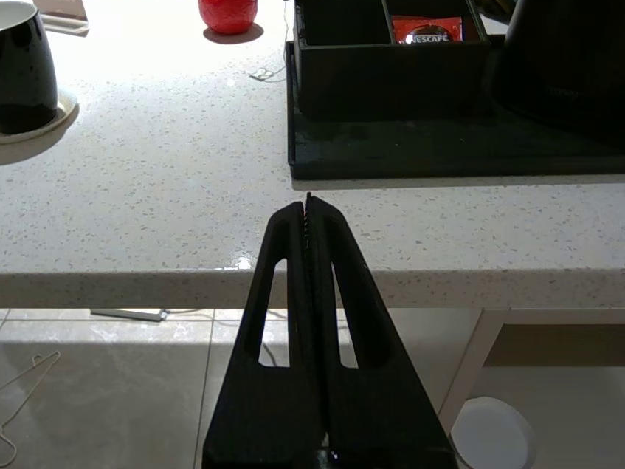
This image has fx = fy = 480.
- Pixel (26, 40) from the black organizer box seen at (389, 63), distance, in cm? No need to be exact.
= 31
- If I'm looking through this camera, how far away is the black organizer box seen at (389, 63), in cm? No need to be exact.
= 40
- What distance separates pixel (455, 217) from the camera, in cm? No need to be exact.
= 33
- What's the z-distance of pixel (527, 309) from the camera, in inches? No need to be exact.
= 12
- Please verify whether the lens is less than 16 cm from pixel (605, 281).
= no
